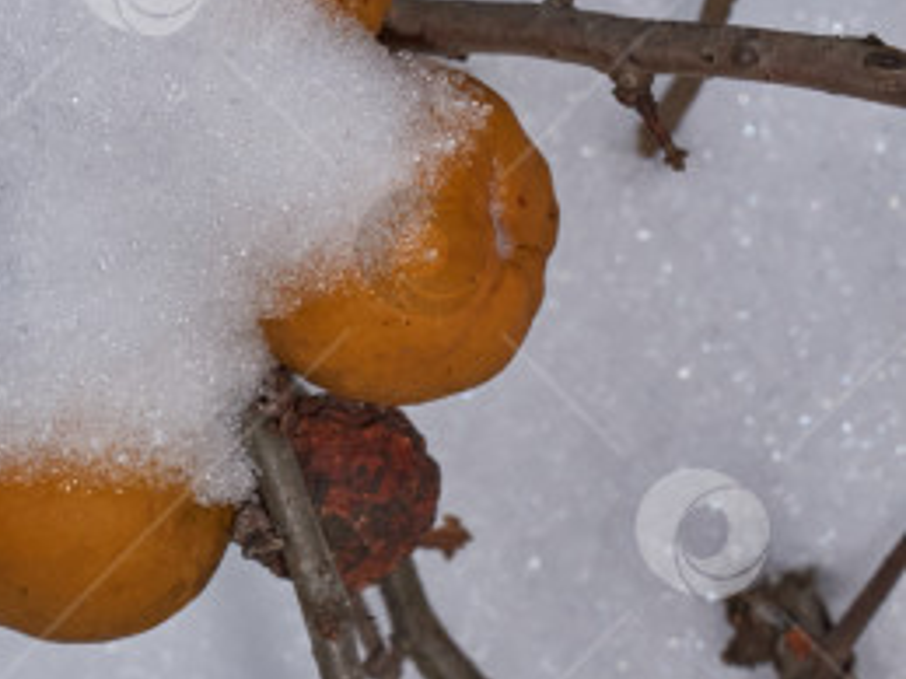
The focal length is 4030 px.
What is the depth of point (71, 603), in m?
0.493
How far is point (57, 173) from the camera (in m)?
0.488
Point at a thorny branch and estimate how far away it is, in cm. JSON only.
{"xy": [337, 663], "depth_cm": 48.4}
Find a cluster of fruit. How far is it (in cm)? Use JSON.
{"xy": [327, 330], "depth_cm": 48.2}
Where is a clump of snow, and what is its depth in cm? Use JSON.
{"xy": [120, 92], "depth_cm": 48.4}
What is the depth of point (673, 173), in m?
0.592
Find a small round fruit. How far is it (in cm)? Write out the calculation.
Position in the image: (435, 278)
Opposite edges: (337, 390), (540, 155)
Apparent size = √((540 - 337)² + (390 - 155)²) = 311 px
True size ≈ 3.7 cm
Depth = focal length · true size / apparent size = 4030 · 3.7 / 311 = 47.9 cm
